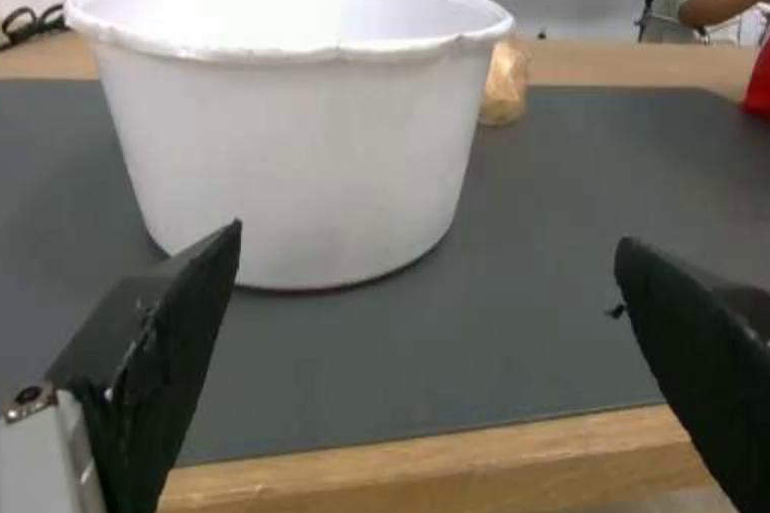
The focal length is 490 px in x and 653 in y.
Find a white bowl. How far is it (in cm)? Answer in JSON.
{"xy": [296, 103], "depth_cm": 19.8}
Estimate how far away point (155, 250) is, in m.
0.261
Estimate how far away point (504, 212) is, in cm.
32.2
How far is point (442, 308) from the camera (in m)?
0.241
